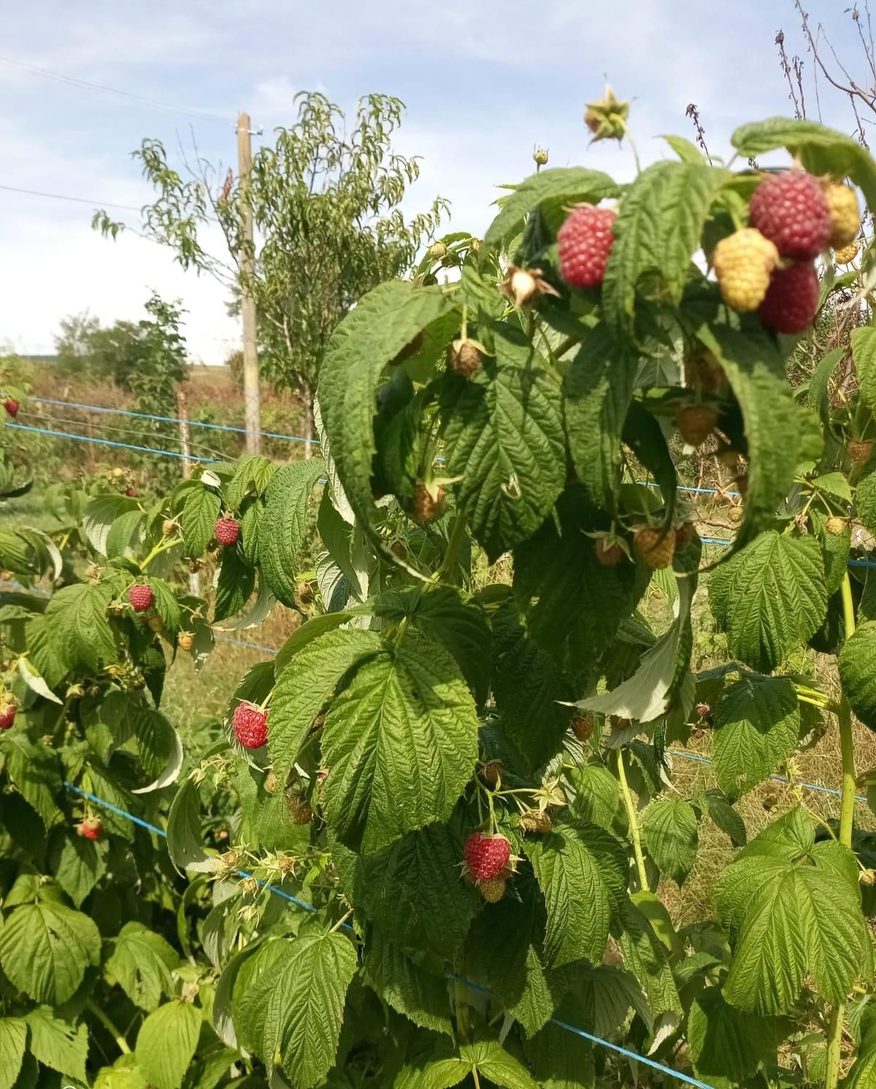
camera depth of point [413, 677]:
45 centimeters
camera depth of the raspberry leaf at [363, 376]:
40 centimeters
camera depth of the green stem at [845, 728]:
60 centimeters
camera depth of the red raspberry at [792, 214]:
35 centimeters
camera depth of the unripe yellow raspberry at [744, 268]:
35 centimeters
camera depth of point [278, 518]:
58 centimeters
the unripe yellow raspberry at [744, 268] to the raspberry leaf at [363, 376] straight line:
11 centimeters
